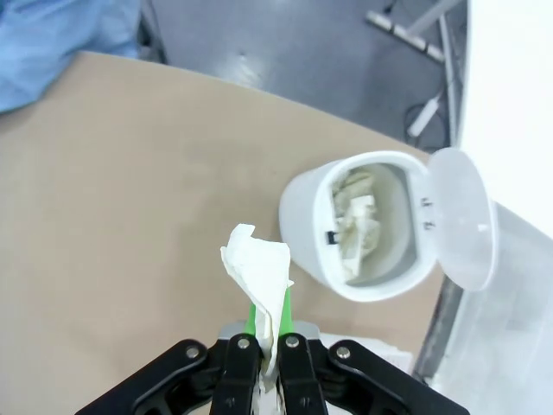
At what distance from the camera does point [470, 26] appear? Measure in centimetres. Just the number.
47

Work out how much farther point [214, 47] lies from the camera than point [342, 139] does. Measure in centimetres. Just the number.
81

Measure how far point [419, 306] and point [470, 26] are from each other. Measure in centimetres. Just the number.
55

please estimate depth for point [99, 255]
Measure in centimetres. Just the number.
34

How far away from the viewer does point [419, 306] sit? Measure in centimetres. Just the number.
43

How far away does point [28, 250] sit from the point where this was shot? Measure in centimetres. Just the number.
32

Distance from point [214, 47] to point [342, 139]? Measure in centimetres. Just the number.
108

